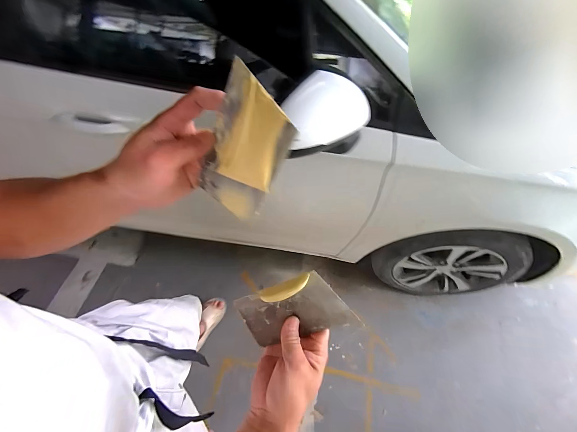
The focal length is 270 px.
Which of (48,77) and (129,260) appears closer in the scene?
(48,77)

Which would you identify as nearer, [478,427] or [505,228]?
[505,228]

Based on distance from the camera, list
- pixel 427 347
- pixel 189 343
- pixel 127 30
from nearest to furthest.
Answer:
pixel 189 343 < pixel 427 347 < pixel 127 30

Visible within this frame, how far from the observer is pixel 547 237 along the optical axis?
90.9cm

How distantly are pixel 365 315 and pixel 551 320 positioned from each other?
3.347 ft

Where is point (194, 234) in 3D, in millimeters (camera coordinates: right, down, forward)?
(-485, 97, 1405)

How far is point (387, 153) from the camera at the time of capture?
0.815 meters

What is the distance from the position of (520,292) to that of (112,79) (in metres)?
2.199

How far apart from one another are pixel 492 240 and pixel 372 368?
0.812 meters

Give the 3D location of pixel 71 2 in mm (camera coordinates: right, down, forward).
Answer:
(-1251, -1235, 1570)

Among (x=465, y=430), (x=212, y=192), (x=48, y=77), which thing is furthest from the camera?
(x=465, y=430)

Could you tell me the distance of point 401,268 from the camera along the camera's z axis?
1.361m

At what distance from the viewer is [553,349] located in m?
1.398

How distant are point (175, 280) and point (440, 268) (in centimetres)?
140.9

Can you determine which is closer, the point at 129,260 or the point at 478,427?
the point at 478,427

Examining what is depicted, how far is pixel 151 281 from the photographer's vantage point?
156.7cm

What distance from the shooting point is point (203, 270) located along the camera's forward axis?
1.608 m

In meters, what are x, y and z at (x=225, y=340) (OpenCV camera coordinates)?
(-0.326, 0.639, 1.397)

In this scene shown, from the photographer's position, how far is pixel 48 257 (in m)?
1.539

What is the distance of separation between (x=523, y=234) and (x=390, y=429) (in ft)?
3.253

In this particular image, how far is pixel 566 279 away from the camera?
158.8 cm

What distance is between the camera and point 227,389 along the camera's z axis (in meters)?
1.260

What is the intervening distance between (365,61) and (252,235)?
108.0 cm
